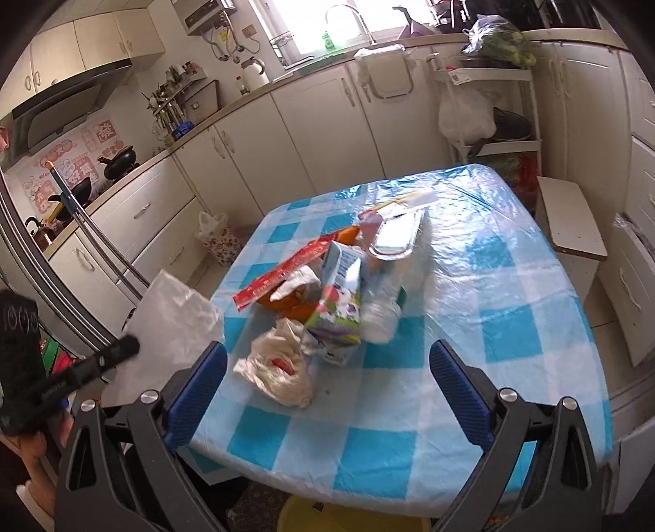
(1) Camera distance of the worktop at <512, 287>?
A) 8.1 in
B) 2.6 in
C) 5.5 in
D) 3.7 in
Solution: A) 8.1 in
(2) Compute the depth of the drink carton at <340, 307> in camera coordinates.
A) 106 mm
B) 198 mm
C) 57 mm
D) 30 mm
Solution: B) 198 mm
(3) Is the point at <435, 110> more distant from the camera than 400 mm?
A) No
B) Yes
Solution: B) Yes
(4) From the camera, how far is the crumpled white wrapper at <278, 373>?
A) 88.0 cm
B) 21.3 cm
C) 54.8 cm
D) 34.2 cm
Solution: B) 21.3 cm
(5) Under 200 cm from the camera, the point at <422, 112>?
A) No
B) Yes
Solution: B) Yes
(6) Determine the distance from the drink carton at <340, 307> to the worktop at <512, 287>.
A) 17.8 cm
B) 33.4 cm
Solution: A) 17.8 cm
